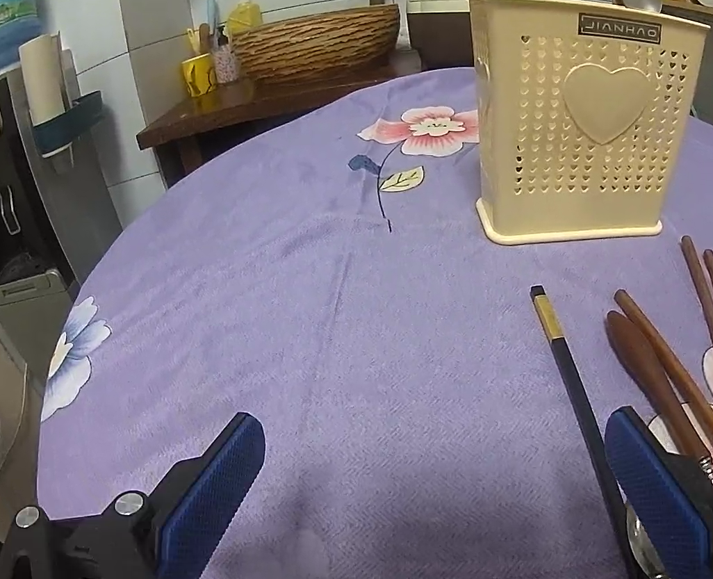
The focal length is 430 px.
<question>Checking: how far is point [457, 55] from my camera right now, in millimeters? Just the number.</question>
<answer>693</answer>
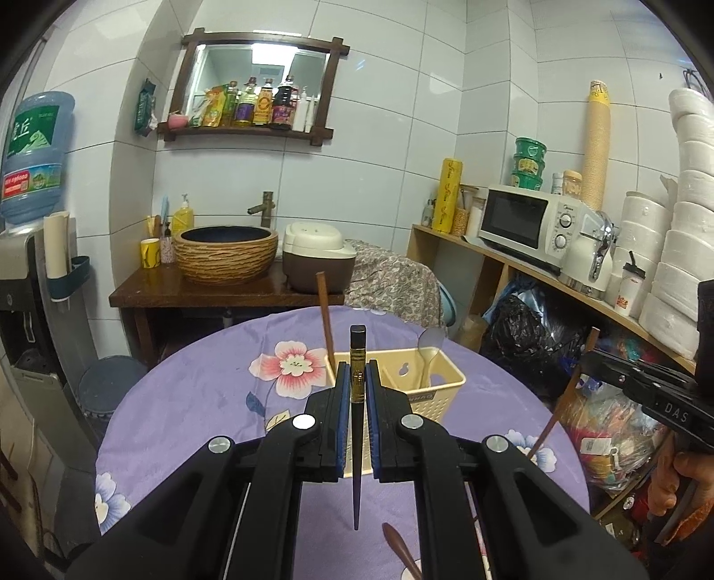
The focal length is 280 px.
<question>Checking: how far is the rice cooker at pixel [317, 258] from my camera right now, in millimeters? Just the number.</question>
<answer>764</answer>
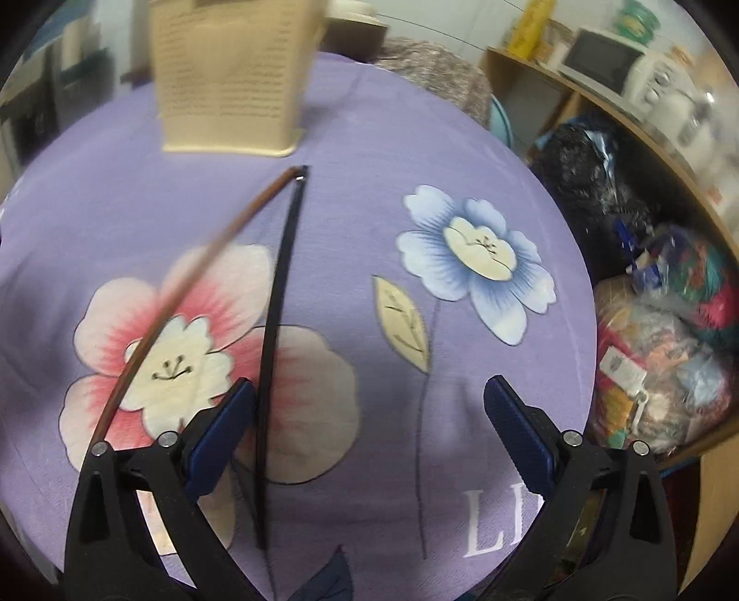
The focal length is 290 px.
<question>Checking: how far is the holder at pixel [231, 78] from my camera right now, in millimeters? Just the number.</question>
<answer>144</answer>
